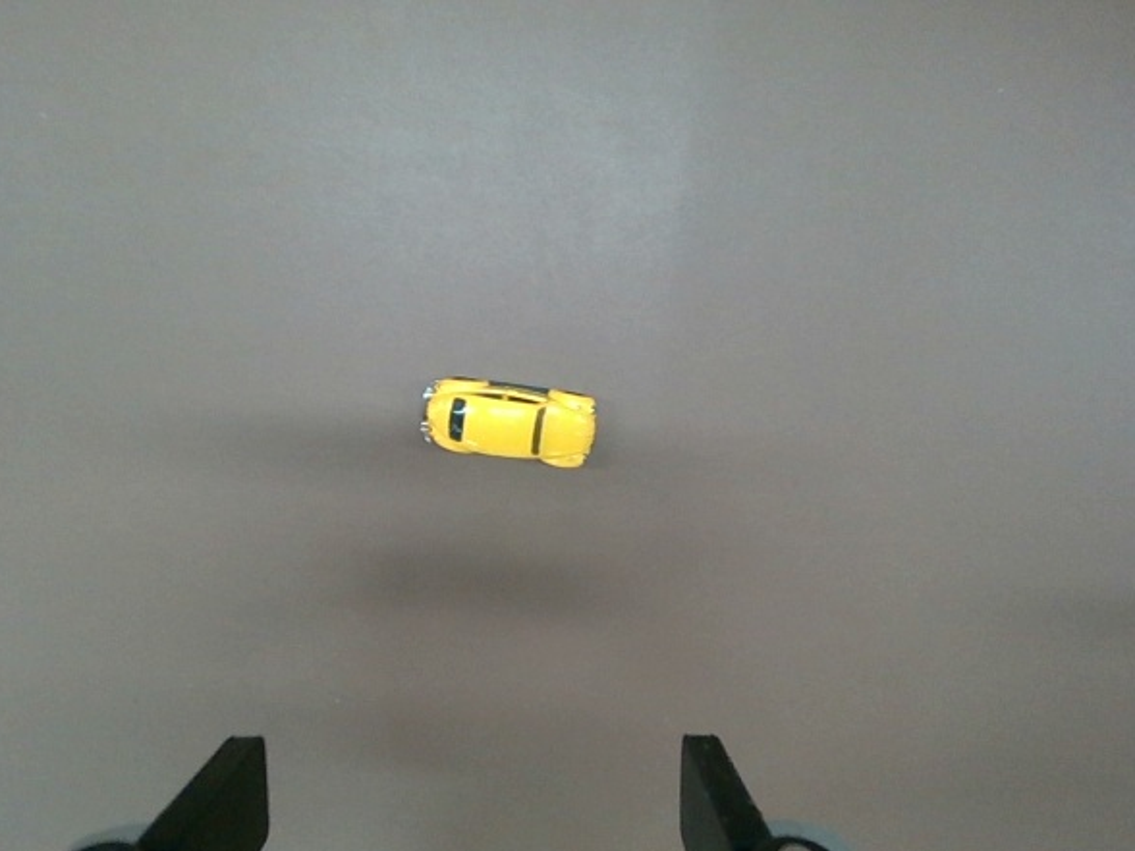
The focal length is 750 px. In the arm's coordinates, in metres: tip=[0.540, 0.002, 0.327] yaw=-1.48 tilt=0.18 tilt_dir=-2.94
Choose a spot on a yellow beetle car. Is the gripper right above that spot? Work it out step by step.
Yellow beetle car: pixel (471, 415)
Going straight down, the gripper lands at: (494, 442)
Gap right in the image ≈ -0.013 m
Gap up in the image ≈ 0.016 m
Image right, in the arm's axes = (cos(yaw), sin(yaw)) = (cos(-1.48), sin(-1.48)) = (0.091, -0.996)
Image up, in the arm's axes = (-sin(yaw), cos(yaw)) = (0.996, 0.091)
Move = gap right · image right + gap up · image up = -0.013 · (0.091, -0.996) + 0.016 · (0.996, 0.091) = (0.015, 0.014) m
Goal = tip + move = (0.540, 0.002) + (0.015, 0.014) = (0.555, 0.016) m
Length of the move = √(0.015² + 0.014²) = 0.021 m
Lined up (within 0.02 m)? 0.021 ≥ 0.02, so no
